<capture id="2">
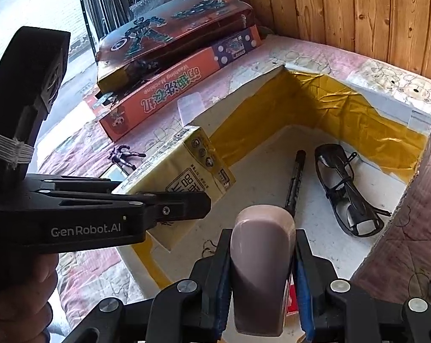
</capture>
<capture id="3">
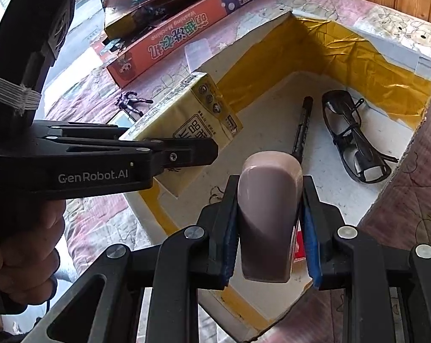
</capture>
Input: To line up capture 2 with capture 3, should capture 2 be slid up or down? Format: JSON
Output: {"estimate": "up"}
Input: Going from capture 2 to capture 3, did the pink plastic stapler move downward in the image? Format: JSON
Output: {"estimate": "no"}
